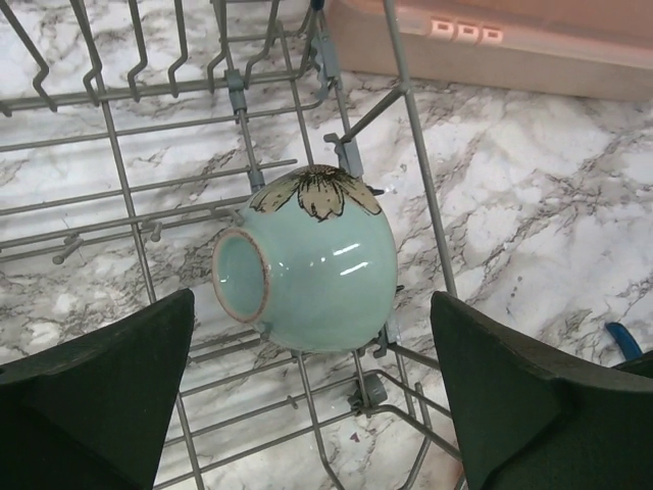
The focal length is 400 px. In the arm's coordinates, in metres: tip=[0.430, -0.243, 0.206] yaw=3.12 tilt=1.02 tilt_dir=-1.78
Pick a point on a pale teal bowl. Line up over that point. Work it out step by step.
Pale teal bowl: pixel (304, 273)
Spot straight below the gripper: (282, 299)
Gap right in the picture ≈ 0.010 m
Gap up in the picture ≈ 0.013 m
Picture right, in the arm's axes = (cos(yaw), sin(yaw)) = (cos(3.12), sin(3.12)) = (-1.000, 0.022)
Picture up, in the arm's axes = (-sin(yaw), cos(yaw)) = (-0.022, -1.000)
Move = gap right * picture right + gap up * picture up = 0.010 * (-1.000, 0.022) + 0.013 * (-0.022, -1.000) = (-0.010, -0.013) m
Goal = tip + move = (0.430, -0.243) + (-0.010, -0.013) = (0.420, -0.256) m
Length of the move = sqrt((-0.010)^2 + (-0.013)^2) = 0.016 m
Lined up before the move (within 0.02 m)? 0.016 < 0.02, so yes
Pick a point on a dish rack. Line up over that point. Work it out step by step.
Dish rack: pixel (318, 55)
Spot straight below the gripper: (282, 299)
Gap right in the picture ≈ 0.028 m
Gap up in the picture ≈ 0.163 m
Picture right, in the arm's axes = (cos(yaw), sin(yaw)) = (cos(3.12), sin(3.12)) = (-1.000, 0.022)
Picture up, in the arm's axes = (-sin(yaw), cos(yaw)) = (-0.022, -1.000)
Move = gap right * picture right + gap up * picture up = 0.028 * (-1.000, 0.022) + 0.163 * (-0.022, -1.000) = (-0.032, -0.162) m
Goal = tip + move = (0.430, -0.243) + (-0.032, -0.162) = (0.398, -0.405) m
Length of the move = sqrt((-0.032)^2 + (-0.162)^2) = 0.165 m
Lined up before the move (within 0.02 m)? 0.165 >= 0.02, so no
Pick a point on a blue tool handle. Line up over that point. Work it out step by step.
Blue tool handle: pixel (624, 337)
Spot straight below the gripper: (282, 299)
Gap right in the picture ≈ 0.397 m
Gap up in the picture ≈ -0.040 m
Picture right, in the arm's axes = (cos(yaw), sin(yaw)) = (cos(3.12), sin(3.12)) = (-1.000, 0.022)
Picture up, in the arm's axes = (-sin(yaw), cos(yaw)) = (-0.022, -1.000)
Move = gap right * picture right + gap up * picture up = 0.397 * (-1.000, 0.022) + (-0.040) * (-0.022, -1.000) = (-0.396, 0.049) m
Goal = tip + move = (0.430, -0.243) + (-0.396, 0.049) = (0.034, -0.194) m
Length of the move = sqrt((-0.396)^2 + 0.049^2) = 0.399 m
Lined up before the move (within 0.02 m)? 0.399 >= 0.02, so no
